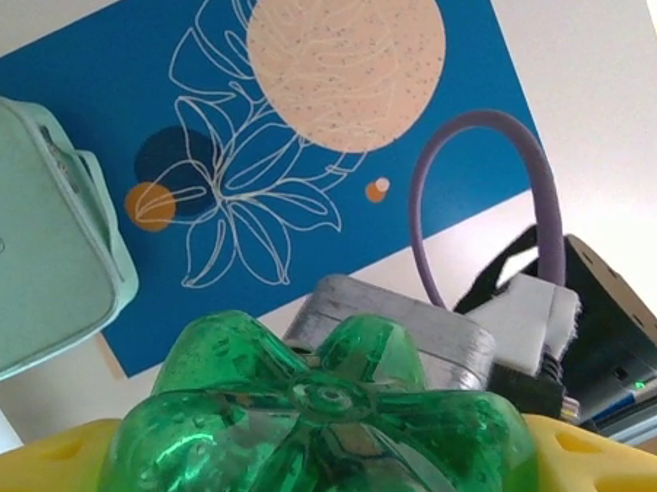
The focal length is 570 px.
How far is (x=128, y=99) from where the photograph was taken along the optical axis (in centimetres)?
66.6

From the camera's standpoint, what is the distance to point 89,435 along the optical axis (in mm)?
84

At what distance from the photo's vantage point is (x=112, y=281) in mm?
565

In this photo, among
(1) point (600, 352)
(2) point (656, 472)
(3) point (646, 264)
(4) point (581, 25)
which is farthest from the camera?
(3) point (646, 264)

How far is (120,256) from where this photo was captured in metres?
0.598

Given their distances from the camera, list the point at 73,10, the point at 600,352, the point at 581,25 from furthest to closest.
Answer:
1. the point at 581,25
2. the point at 73,10
3. the point at 600,352

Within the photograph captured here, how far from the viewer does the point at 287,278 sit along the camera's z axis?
29.11 inches

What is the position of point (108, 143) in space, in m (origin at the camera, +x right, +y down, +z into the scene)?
(-0.263, -0.123, 0.673)

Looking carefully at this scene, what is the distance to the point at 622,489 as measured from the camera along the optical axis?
0.236ft

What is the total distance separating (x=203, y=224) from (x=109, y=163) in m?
0.133

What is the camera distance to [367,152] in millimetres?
718

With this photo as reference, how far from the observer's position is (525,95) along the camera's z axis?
0.730m

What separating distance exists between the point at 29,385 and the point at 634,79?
2.868 ft

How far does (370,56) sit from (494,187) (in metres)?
0.231

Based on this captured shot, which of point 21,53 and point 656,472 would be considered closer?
point 656,472

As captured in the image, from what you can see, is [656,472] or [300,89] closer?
[656,472]

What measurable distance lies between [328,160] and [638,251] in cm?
45.5

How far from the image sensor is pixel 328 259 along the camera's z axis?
29.19 inches

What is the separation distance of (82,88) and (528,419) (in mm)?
684

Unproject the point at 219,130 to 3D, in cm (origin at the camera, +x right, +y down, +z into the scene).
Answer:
(-13.3, -14.0, 68.8)

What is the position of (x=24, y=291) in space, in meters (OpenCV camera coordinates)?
(-0.304, 0.046, 0.558)

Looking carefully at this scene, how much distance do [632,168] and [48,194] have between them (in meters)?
0.719

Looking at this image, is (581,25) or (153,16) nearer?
(153,16)
